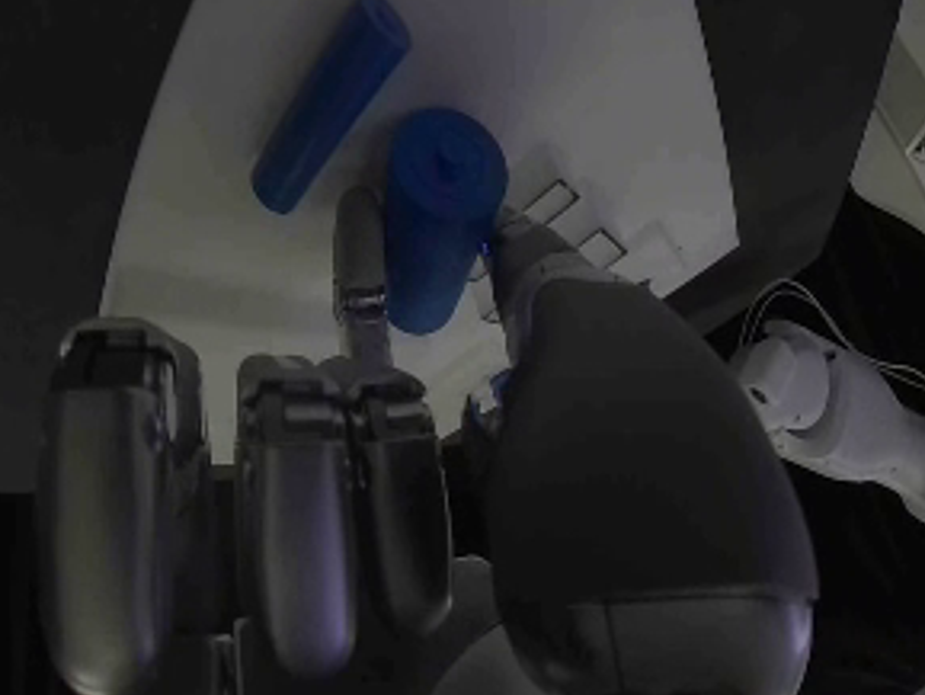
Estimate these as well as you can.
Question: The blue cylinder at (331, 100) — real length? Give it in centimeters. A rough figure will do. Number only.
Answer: 5

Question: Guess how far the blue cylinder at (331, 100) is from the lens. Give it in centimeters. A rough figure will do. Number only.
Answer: 9

